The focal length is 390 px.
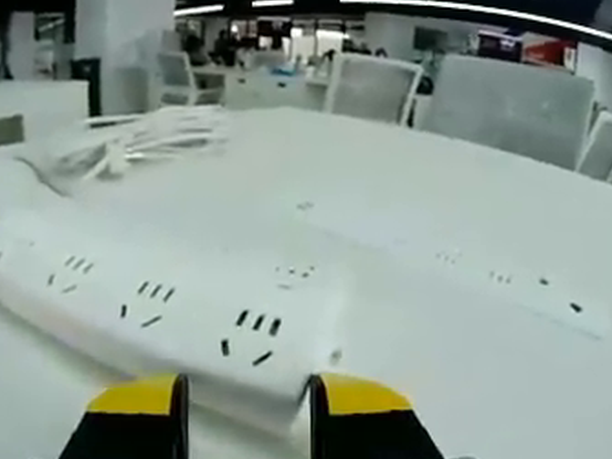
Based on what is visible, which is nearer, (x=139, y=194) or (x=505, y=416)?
(x=505, y=416)

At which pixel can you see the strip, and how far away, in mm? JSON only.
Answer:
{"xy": [136, 304], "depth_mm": 141}

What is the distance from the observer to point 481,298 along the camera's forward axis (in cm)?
21.3

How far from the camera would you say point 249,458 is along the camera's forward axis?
0.112 m

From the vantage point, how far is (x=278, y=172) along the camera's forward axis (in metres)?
0.400

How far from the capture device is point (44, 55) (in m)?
3.987

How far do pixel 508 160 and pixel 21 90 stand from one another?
6.737 feet

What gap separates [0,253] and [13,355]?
0.195 ft

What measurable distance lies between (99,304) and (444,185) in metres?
0.380

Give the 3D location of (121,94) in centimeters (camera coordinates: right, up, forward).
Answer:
(-211.5, 158.1, 393.1)

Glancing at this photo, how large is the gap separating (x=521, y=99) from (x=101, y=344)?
0.948 metres

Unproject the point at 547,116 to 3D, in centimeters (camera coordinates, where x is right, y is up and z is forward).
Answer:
(56.3, 24.5, 73.5)

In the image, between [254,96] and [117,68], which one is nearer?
[254,96]

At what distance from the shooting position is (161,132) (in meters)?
0.408

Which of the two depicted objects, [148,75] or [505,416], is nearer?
[505,416]

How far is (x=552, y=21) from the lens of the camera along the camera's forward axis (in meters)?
3.516

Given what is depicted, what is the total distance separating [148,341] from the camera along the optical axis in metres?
0.130

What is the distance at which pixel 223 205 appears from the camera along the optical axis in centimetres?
30.6
